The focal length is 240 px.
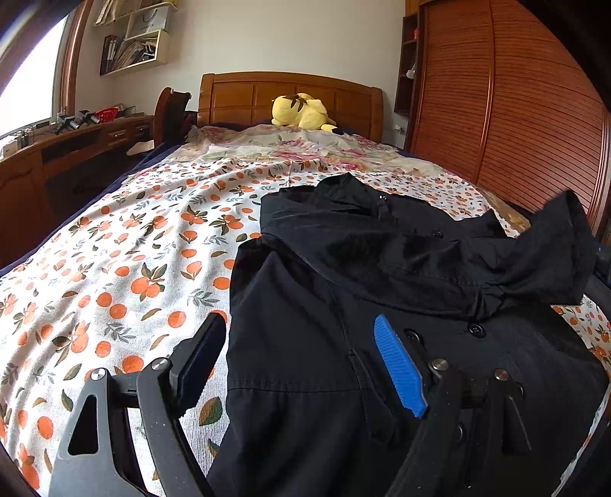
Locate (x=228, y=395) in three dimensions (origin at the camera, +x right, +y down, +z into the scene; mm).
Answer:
(-46, 91, 132)

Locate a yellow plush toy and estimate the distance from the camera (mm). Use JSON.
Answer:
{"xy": [302, 111], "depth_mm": 1326}

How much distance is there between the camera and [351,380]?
0.146m

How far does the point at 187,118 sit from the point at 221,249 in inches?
53.33

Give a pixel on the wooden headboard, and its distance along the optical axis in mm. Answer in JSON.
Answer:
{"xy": [263, 94], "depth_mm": 1340}

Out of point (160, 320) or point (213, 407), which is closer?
point (213, 407)

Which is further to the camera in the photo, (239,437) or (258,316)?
(258,316)

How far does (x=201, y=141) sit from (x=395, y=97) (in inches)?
62.39

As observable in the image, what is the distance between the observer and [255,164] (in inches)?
27.77

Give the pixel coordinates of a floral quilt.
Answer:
(298,145)

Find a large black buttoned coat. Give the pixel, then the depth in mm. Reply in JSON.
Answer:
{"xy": [344, 275], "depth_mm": 249}

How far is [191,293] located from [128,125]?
156.5 cm

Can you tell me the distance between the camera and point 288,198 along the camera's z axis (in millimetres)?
411

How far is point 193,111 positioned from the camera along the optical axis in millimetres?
1361

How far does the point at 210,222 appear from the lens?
1.114ft

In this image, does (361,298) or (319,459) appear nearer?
(319,459)

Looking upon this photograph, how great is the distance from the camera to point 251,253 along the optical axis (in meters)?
0.257

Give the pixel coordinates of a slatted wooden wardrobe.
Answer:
(516, 115)

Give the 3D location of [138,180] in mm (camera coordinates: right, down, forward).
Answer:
(-462, -221, 540)

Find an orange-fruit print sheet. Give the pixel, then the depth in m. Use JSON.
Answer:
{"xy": [115, 260], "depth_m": 0.244}

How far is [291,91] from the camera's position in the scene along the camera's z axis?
1.367m

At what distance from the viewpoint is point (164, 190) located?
1.455ft

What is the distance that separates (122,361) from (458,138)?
149.9 cm
